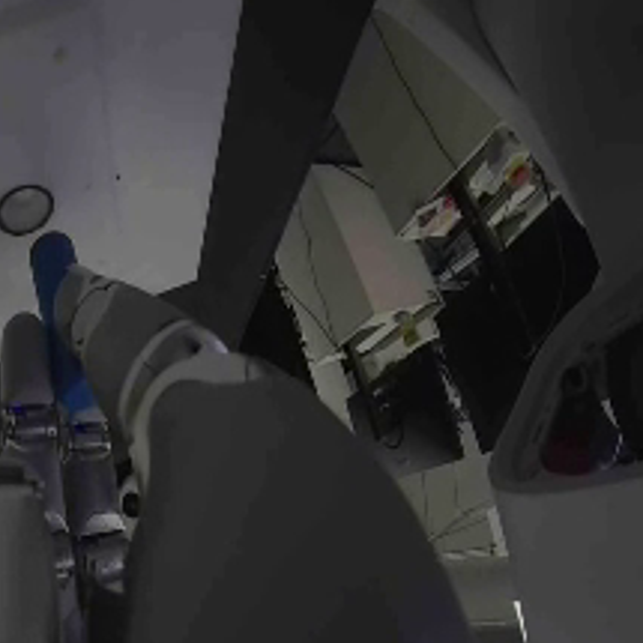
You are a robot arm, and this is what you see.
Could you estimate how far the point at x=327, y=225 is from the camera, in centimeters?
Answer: I'd estimate 162.5 cm.
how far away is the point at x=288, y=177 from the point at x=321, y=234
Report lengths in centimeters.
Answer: 143.7 cm or so.
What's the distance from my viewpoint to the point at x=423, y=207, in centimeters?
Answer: I'd say 106.3 cm.
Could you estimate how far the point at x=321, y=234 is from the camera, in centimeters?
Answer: It's roughly 164.8 cm from the lens.
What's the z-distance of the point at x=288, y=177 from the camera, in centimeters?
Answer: Roughly 22.7 cm from the viewpoint.
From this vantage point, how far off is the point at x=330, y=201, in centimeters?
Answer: 162.0 cm from the camera.
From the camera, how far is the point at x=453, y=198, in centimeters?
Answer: About 107.2 cm from the camera.
